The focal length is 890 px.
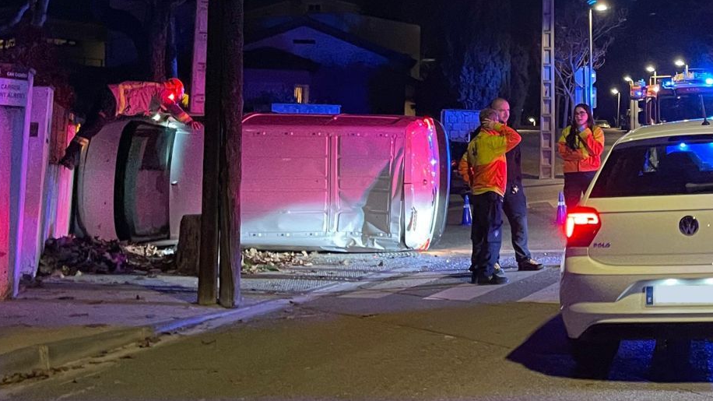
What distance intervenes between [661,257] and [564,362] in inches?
51.1

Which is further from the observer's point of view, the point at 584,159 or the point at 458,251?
the point at 458,251

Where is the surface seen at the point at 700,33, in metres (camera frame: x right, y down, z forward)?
(23.95, -11.61, 61.07)

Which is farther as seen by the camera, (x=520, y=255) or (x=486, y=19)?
(x=486, y=19)

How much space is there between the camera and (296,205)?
12.6m

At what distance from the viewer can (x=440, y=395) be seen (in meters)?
5.61

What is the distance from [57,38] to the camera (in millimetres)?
43103

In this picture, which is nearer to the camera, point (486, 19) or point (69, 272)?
point (69, 272)

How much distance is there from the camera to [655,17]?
62.9m

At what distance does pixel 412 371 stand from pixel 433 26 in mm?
43466

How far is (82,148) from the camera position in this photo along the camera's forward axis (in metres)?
12.0

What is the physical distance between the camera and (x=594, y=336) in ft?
18.4

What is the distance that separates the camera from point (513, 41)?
5260 centimetres

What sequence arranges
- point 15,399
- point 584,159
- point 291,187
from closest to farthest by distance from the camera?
1. point 15,399
2. point 584,159
3. point 291,187

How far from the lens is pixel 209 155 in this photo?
348 inches

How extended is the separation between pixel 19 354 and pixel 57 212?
548 centimetres

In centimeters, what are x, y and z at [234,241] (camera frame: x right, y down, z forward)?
(-120, 41, 891)

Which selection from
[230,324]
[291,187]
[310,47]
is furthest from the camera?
[310,47]

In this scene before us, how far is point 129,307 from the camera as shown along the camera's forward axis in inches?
347

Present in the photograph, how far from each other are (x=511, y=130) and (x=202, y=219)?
11.2 ft

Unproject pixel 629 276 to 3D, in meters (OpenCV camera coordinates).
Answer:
(1.67, 0.47, 5.42)

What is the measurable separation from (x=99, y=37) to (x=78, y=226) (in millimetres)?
34821

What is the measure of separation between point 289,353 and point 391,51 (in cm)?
3489
